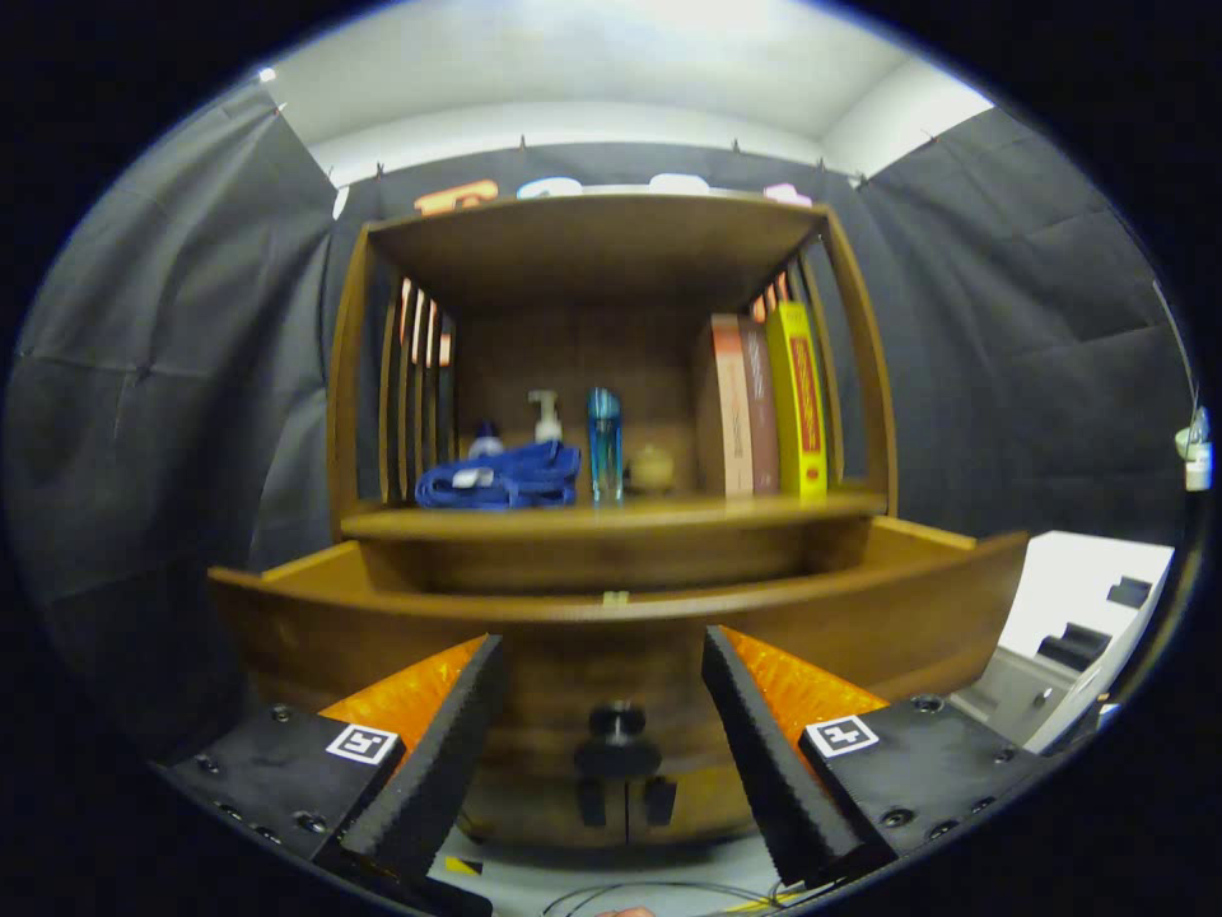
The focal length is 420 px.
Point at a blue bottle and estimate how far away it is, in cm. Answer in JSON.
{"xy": [603, 403], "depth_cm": 69.3}
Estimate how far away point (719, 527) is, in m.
0.365
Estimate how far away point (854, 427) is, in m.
1.091
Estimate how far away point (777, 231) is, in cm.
44.9
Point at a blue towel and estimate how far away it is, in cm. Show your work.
Pixel: (536, 469)
Opposite edges: (419, 481), (577, 472)
Size in the image = √((577 − 419)² + (481 − 472)²) = 158 px
Physical size ≈ 20.0 cm
Distance = focal length × physical size / size in the image = 420 × 20.0 / 158 = 53.2 cm
